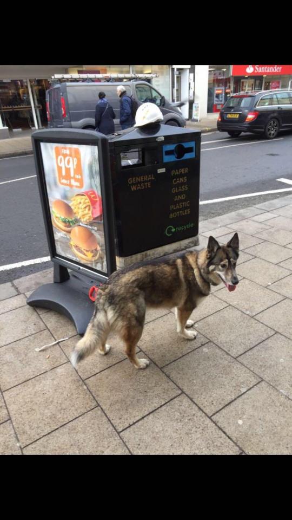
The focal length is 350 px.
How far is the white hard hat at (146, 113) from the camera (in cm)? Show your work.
Edge pixels: (135, 116), (163, 116)
Physical size ≈ 28.5 cm
Apparent size = 163 − 135 = 28 px
Distance = focal length × physical size ÷ apparent size = 350 × 28.5 ÷ 28 = 356.2 cm
